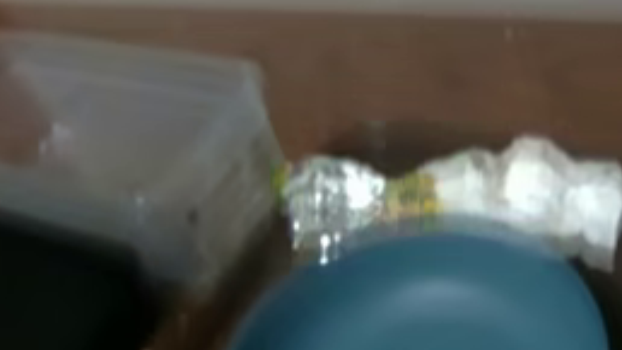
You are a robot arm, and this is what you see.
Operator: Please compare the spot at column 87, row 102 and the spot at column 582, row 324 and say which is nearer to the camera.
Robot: the spot at column 582, row 324
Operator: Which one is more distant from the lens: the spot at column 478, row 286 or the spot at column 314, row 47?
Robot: the spot at column 314, row 47
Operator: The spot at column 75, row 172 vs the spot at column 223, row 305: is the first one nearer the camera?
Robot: no
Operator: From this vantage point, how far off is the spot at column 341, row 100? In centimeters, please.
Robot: about 64.8 centimeters
